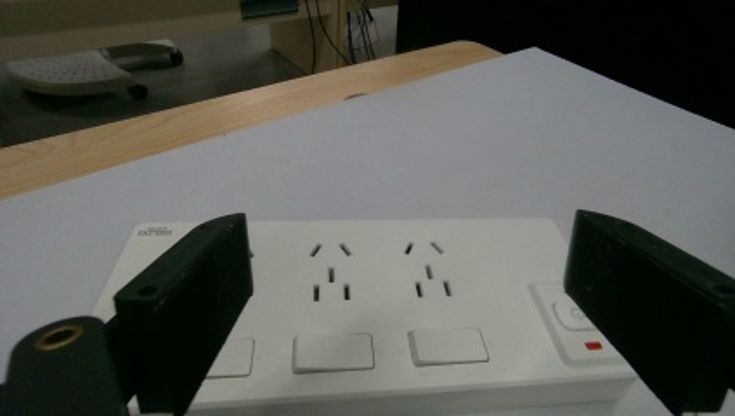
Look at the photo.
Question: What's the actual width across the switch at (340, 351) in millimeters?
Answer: 13 mm

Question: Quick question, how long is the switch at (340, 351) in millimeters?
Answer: 28 mm

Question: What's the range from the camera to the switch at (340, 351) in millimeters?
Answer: 138 mm

